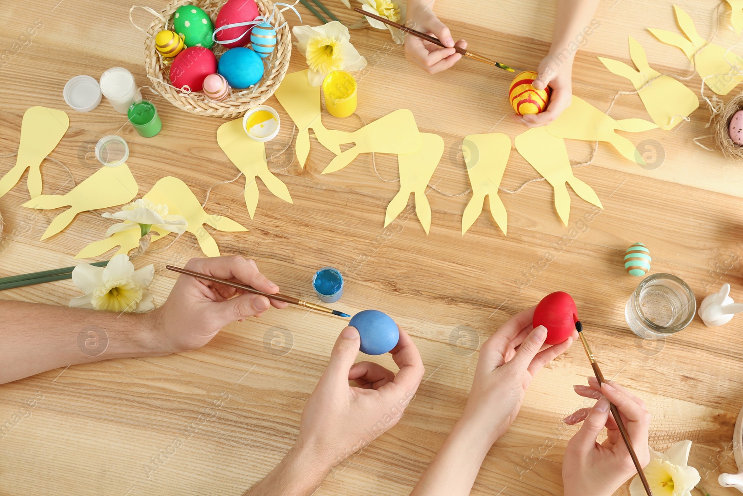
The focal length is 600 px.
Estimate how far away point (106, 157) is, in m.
0.703
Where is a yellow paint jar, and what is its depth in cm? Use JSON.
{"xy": [340, 94], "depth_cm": 69.5}
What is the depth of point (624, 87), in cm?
72.6
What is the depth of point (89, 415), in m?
0.627
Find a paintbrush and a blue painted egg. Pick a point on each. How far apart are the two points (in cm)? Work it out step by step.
Paintbrush: pixel (258, 292), depth ≈ 59.2 cm
Blue painted egg: pixel (376, 332), depth ≈ 58.4 cm
Offset across the image ≈ 12.2 cm
Depth offset = 59.2 − 58.4 = 0.8 cm
Distance = √(offset across the image² + depth offset²) = √(12.2² + 0.8²) = 12.2 cm
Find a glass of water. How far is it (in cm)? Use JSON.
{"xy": [660, 306], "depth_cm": 65.7}
